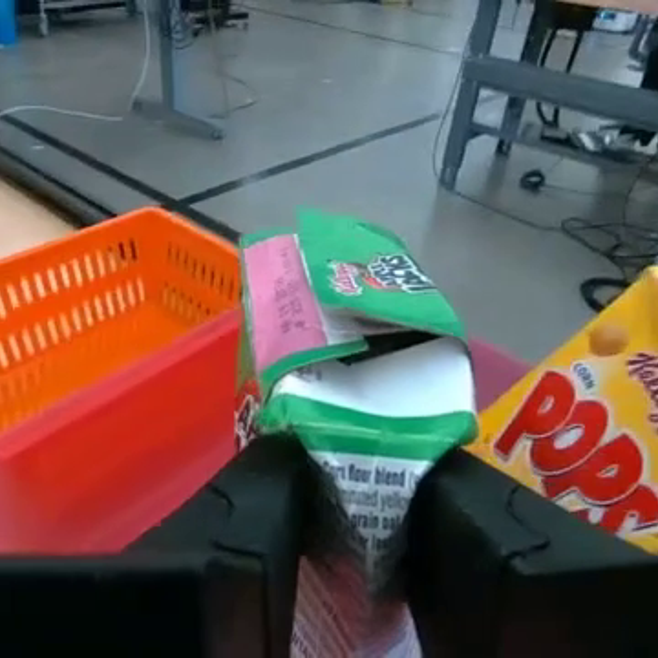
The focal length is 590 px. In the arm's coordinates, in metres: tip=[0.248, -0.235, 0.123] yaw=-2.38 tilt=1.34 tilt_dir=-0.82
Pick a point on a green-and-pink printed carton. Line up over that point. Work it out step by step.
Green-and-pink printed carton: pixel (342, 311)
Where the gripper would land: (337, 433)
Offset right in the image ≈ -0.002 m
Offset up in the image ≈ -0.004 m
Image right, in the arm's axes = (cos(yaw), sin(yaw)) = (cos(-2.38), sin(-2.38)) = (-0.724, -0.690)
Image up, in the arm's axes = (-sin(yaw), cos(yaw)) = (0.690, -0.724)
Move = offset right × image right + offset up × image up = -0.002 × (-0.724, -0.690) + (-0.004) × (0.690, -0.724) = (-0.001, 0.004) m
Goal = tip + move = (0.248, -0.235) + (-0.001, 0.004) = (0.247, -0.231) m
Length of the move = √((-0.001)² + 0.004²) = 0.004 m
Lined up before moving (within 0.02 m)? 0.004 < 0.02, so yes
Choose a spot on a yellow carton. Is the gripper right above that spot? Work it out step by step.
Yellow carton: pixel (644, 421)
Where the gripper would land: (337, 433)
Offset right in the image ≈ 0.081 m
Offset up in the image ≈ 0.028 m
Image right, in the arm's axes = (cos(yaw), sin(yaw)) = (cos(-2.38), sin(-2.38)) = (-0.724, -0.690)
Image up, in the arm's axes = (-sin(yaw), cos(yaw)) = (0.690, -0.724)
Move = offset right × image right + offset up × image up = 0.081 × (-0.724, -0.690) + 0.028 × (0.690, -0.724) = (-0.039, -0.076) m
Goal = tip + move = (0.248, -0.235) + (-0.039, -0.076) = (0.209, -0.311) m
Length of the move = √((-0.039)² + (-0.076)²) = 0.085 m
Lined up (within 0.02 m)? 0.085 ≥ 0.02, so no
